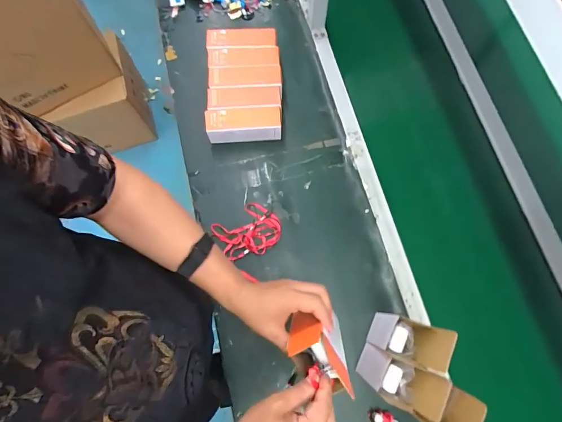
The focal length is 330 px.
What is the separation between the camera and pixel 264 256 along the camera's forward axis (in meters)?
0.761

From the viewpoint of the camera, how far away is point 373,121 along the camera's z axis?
0.997 m

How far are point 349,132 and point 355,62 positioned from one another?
0.224 metres

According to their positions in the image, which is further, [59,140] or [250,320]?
[250,320]

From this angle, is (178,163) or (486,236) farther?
(178,163)

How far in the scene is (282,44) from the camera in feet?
3.091

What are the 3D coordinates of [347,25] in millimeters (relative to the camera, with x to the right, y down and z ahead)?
(170, -471, 846)

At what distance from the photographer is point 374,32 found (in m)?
0.836

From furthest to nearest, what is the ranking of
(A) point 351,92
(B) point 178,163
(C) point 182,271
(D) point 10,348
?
(B) point 178,163 > (A) point 351,92 > (C) point 182,271 > (D) point 10,348

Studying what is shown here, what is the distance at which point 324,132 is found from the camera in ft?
2.812

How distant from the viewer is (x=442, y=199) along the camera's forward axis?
1.022 m

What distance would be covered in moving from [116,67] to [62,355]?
136.5 centimetres

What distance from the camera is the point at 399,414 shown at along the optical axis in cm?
67.0

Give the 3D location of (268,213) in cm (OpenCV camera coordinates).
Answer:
(-3.0, 0.6, 78.4)

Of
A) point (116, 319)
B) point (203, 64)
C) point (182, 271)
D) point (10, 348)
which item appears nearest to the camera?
point (10, 348)

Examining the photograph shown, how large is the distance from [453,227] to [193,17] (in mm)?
1009

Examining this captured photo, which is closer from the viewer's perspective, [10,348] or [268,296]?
[10,348]

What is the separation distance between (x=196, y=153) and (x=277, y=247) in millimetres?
313

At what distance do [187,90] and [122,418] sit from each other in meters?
0.752

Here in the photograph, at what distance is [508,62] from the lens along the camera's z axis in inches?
45.90

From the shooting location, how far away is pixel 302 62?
92.4 cm

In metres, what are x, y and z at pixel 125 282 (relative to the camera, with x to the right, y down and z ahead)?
(-0.172, 0.080, 0.369)

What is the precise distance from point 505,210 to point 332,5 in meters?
0.726
